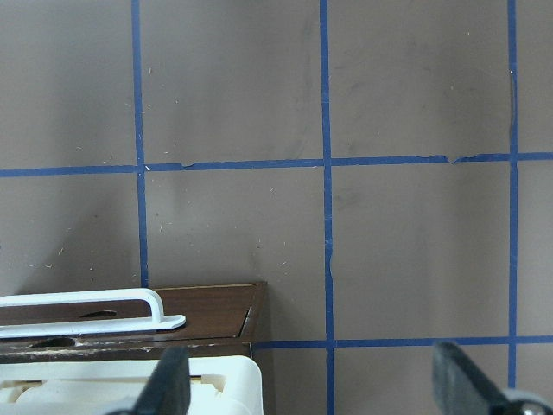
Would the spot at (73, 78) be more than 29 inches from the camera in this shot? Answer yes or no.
No.
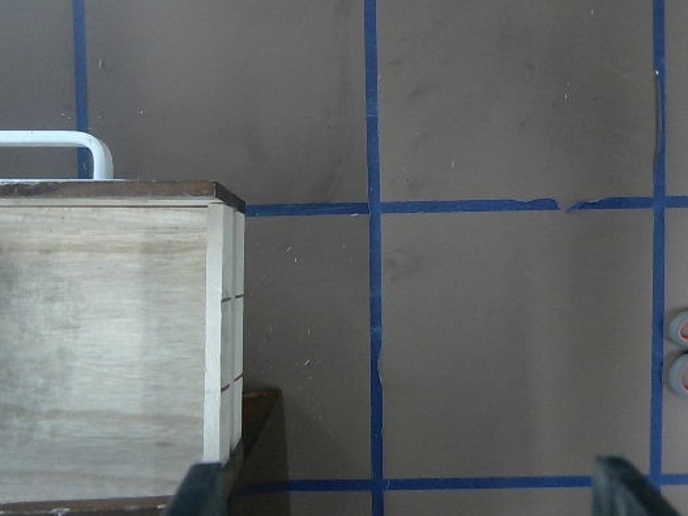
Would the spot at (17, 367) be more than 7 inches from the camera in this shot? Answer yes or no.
Yes.
